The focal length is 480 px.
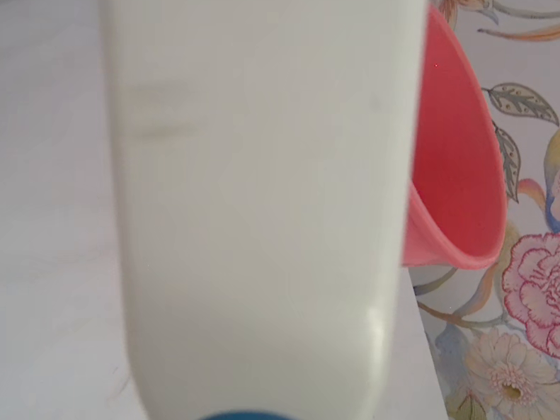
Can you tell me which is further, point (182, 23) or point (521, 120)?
point (521, 120)

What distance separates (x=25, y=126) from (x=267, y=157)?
0.319 metres

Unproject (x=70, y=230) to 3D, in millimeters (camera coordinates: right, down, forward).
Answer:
(-144, 14, 318)

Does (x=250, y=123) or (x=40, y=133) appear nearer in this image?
(x=250, y=123)

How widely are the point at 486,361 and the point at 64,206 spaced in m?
0.599

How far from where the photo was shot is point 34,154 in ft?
1.039

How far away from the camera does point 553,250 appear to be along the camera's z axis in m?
0.619

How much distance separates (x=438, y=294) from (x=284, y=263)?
0.708 meters

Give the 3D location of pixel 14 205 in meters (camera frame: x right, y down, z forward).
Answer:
(-0.170, -0.002, 0.296)

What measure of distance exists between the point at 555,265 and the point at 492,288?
0.265 feet

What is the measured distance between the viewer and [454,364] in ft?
2.300

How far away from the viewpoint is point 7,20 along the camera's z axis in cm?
33.2

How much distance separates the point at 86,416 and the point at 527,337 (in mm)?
575

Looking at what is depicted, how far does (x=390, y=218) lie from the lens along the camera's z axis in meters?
0.054

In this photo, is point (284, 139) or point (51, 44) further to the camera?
point (51, 44)

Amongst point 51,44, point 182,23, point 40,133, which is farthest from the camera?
point 51,44

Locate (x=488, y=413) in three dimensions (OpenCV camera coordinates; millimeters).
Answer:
(297, 276, 674)

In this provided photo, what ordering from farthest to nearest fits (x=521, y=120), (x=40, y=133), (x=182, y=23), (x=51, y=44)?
(x=521, y=120) → (x=51, y=44) → (x=40, y=133) → (x=182, y=23)

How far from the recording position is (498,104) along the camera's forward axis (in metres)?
0.654

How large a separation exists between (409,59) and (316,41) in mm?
10

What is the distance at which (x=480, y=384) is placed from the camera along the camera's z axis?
680mm

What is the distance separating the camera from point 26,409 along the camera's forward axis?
10.36 inches

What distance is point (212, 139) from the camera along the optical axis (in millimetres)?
51
